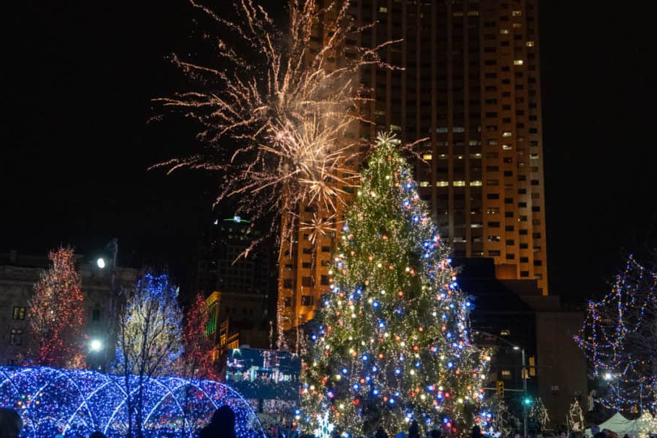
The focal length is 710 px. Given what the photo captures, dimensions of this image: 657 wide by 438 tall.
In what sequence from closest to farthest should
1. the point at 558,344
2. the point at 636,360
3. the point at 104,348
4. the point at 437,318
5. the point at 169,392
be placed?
1. the point at 169,392
2. the point at 437,318
3. the point at 636,360
4. the point at 104,348
5. the point at 558,344

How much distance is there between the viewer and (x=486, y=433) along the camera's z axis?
24.5m

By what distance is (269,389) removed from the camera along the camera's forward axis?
31435 mm

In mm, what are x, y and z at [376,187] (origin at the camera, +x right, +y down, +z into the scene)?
(1688, -1125, 25132)

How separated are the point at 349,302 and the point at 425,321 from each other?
265 cm

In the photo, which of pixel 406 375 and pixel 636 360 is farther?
pixel 636 360

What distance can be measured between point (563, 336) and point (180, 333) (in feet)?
138

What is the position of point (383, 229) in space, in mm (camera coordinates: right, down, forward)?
(1917, 360, 24704)

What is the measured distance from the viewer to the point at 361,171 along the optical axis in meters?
26.7

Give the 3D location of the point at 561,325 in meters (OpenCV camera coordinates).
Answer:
(23.63, 10.75, 71.67)

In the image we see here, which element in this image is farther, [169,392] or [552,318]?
[552,318]

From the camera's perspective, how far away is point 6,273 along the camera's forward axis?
2464 inches

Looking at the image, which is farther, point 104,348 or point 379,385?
point 104,348

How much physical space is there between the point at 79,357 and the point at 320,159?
28184 millimetres

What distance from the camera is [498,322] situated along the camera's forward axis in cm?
7191

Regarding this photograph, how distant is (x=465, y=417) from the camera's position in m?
24.3

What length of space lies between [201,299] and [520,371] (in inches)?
1256

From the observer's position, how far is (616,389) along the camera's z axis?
38790 mm

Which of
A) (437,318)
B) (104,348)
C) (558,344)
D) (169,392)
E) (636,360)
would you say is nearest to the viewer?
(169,392)

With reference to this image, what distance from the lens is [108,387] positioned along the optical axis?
66.9ft

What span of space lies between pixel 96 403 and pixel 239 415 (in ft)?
13.7

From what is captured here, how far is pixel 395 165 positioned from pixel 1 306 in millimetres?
48300

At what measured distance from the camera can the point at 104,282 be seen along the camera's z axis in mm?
66080
